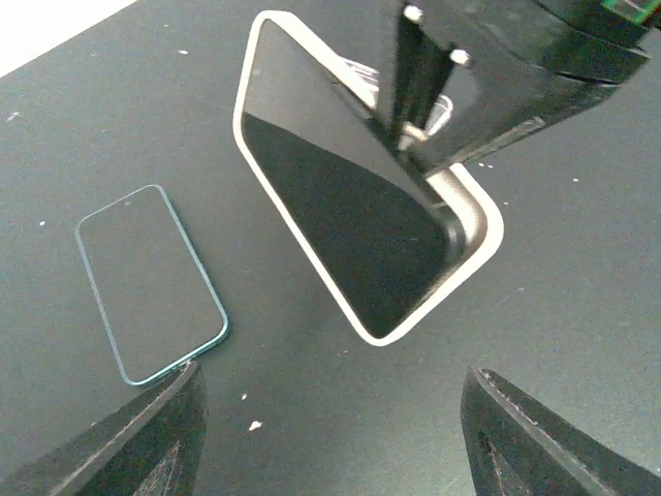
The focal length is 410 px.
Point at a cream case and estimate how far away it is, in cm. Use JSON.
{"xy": [477, 221], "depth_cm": 13.5}
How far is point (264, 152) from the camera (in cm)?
20.8
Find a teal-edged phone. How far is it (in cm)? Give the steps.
Location: (150, 280)
Opposite edges: (98, 308), (199, 259)
Span in the image = sqrt((199 - 98)**2 + (308 - 259)**2) = 112 px
Physical span ~ 7.5 cm
Depth = focal length * physical span / span in the image = 410 * 7.5 / 112 = 27.5 cm
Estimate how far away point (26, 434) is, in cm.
24.0
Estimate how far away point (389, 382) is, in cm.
23.4
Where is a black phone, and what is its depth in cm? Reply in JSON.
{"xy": [341, 207], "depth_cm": 16.9}
